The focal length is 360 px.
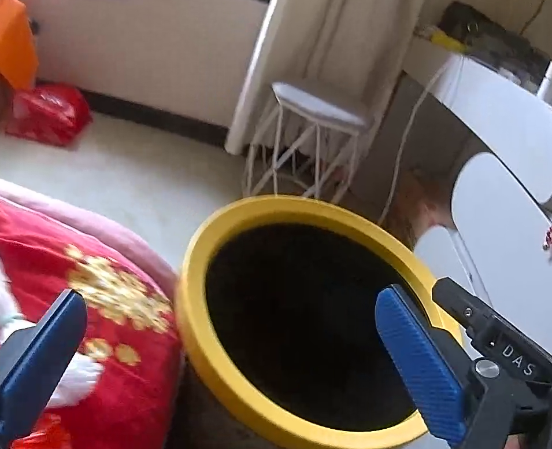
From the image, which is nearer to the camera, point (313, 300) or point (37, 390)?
point (37, 390)

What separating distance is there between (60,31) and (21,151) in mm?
576

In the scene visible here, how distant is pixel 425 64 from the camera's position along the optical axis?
3.197 ft

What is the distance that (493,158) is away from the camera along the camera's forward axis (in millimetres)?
600

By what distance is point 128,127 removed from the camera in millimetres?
1402

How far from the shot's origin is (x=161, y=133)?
1.444 metres

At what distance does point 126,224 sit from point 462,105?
3.234 ft

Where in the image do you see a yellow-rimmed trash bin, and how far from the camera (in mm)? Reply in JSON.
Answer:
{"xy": [256, 411], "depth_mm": 190}

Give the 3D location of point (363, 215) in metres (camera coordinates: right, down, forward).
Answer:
(0.358, -0.033, 1.419)

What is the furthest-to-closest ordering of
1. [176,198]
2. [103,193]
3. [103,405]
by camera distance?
[176,198], [103,193], [103,405]

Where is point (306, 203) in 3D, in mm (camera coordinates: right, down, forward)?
(34, -23, 388)

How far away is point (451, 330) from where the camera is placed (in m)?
0.308

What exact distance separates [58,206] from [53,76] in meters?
1.407

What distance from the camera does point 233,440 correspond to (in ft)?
0.921

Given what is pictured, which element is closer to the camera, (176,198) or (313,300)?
(313,300)

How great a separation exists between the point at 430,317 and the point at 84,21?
1540 mm

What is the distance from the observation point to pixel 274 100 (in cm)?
109.7

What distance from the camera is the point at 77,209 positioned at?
0.307 metres
